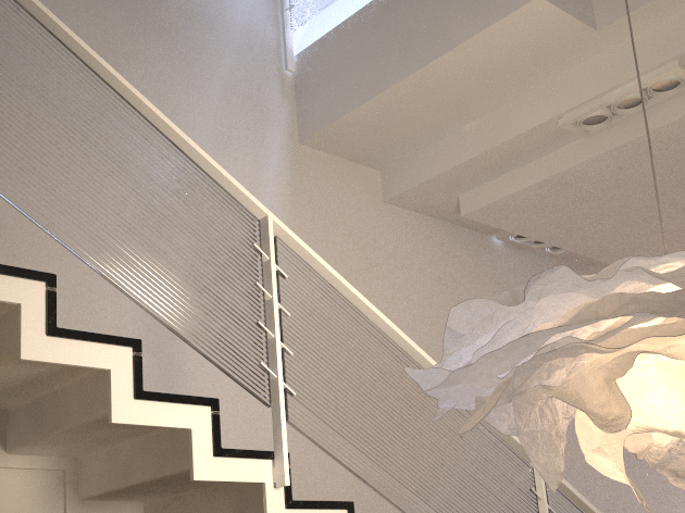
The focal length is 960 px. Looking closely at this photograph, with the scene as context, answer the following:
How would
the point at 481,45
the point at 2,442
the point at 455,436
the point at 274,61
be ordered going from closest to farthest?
the point at 2,442
the point at 455,436
the point at 481,45
the point at 274,61

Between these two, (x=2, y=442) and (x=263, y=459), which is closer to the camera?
(x=263, y=459)

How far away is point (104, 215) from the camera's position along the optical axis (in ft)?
10.2

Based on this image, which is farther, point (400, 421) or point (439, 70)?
point (439, 70)

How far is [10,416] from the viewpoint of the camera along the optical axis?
3.59 meters

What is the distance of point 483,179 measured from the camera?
5.40 meters

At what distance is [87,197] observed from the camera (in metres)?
3.07

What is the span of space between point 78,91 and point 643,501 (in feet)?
7.22

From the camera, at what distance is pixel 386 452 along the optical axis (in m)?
3.62

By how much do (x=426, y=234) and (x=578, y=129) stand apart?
1.23m

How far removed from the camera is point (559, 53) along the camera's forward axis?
4.62 metres

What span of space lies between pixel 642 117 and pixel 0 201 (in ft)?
9.84

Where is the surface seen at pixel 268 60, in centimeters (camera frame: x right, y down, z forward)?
(-40, -104, 529)

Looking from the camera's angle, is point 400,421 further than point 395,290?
No

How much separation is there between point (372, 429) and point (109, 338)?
3.64 ft

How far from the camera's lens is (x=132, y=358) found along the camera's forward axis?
3.05 metres

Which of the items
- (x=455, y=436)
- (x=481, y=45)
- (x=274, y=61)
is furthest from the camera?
(x=274, y=61)

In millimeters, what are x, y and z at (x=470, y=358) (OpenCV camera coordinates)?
(307, 244, 2299)

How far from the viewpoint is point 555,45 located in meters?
4.55

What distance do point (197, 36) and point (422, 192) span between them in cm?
149

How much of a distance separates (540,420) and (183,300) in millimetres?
1492

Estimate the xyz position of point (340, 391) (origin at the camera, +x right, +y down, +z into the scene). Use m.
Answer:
(-0.01, 0.50, 3.56)

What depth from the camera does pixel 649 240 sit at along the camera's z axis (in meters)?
6.18
